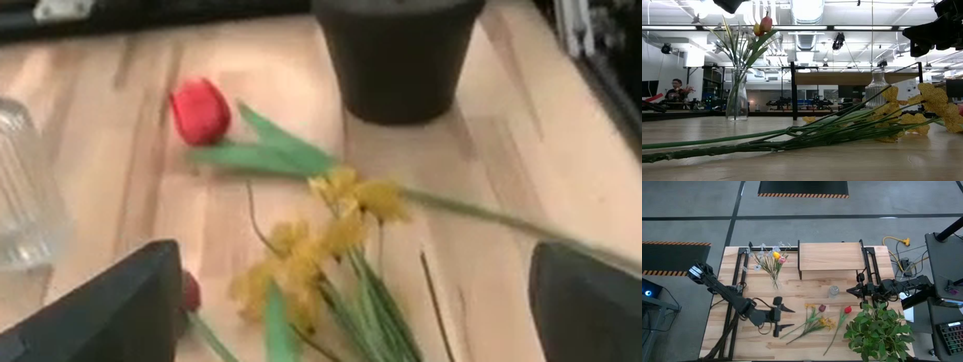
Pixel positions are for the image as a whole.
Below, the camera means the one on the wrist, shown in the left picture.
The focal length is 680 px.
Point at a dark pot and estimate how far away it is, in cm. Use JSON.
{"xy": [400, 32], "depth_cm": 41.7}
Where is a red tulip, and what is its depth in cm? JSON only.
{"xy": [199, 111], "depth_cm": 46.2}
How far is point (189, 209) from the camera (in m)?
0.43
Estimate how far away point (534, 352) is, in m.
0.33
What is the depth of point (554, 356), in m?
0.10
